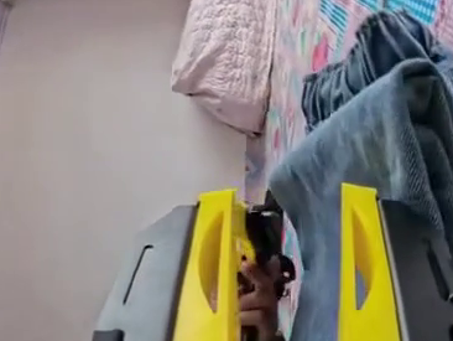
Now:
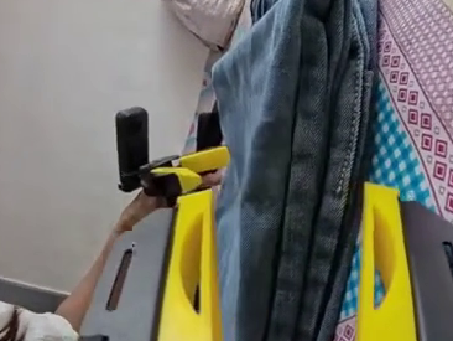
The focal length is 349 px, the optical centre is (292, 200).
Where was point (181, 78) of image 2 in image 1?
[224, 169]
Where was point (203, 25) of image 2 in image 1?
[236, 114]
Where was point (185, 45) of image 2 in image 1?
[221, 137]
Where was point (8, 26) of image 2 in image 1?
[46, 146]
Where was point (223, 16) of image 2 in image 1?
[253, 103]
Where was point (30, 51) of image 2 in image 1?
[72, 167]
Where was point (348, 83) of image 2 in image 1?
out of view
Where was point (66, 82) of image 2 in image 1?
[112, 192]
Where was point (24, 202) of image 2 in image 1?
[88, 314]
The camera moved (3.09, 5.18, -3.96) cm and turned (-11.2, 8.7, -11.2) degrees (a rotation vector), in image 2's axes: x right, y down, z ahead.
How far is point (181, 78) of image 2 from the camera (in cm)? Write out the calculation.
Same point in image 1: (224, 169)
Lens distortion: too large to triangulate
Depth ≈ 213.4 cm
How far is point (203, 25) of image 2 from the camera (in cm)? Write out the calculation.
Same point in image 1: (236, 114)
Lens distortion: too large to triangulate
Depth ≈ 172.9 cm
